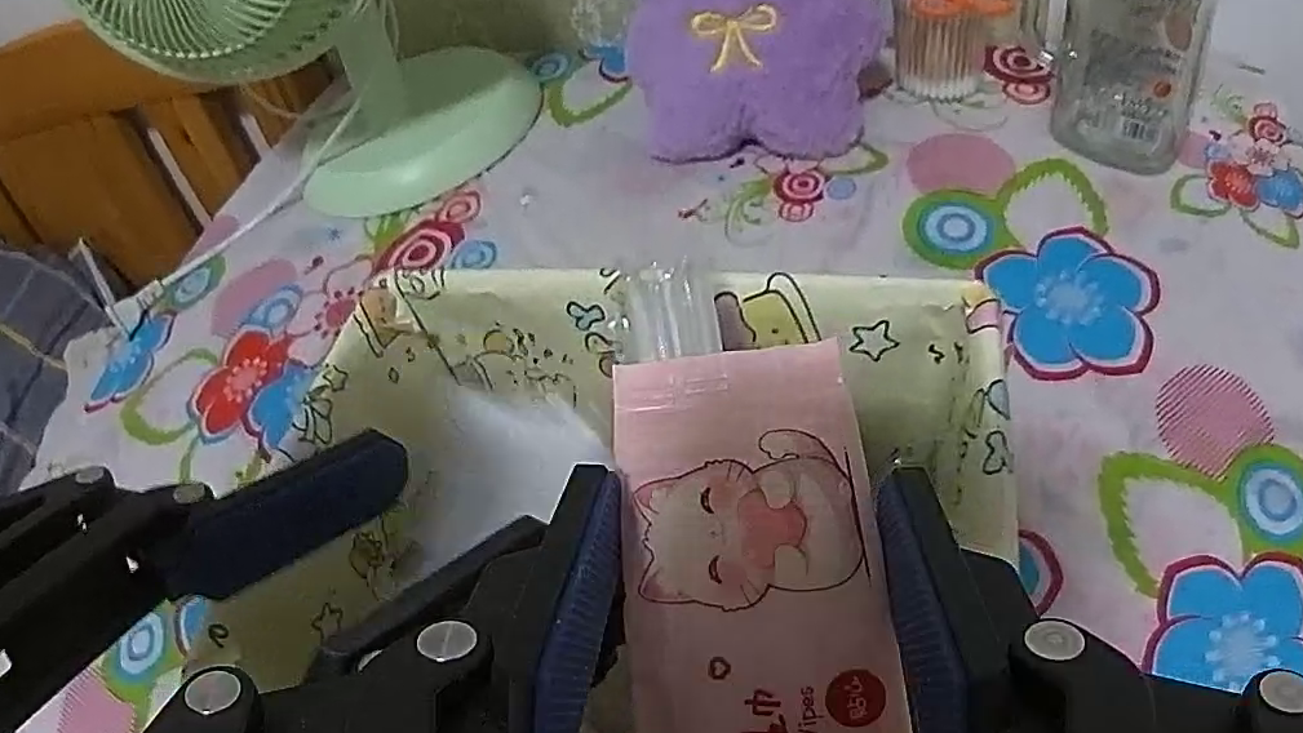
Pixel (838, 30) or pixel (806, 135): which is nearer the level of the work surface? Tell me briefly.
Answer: It's pixel (806, 135).
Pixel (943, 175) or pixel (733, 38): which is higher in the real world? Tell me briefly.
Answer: It's pixel (733, 38).
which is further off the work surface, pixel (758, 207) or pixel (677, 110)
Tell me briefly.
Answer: Pixel (677, 110) is higher.
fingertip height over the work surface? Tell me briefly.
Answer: I'd estimate 13.6 cm.
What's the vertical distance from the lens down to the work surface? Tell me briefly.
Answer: The camera is at 25.3 cm.
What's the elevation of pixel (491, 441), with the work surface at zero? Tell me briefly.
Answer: Its height is 2.7 cm.
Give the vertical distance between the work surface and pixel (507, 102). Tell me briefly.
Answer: Its height is 1.5 cm.
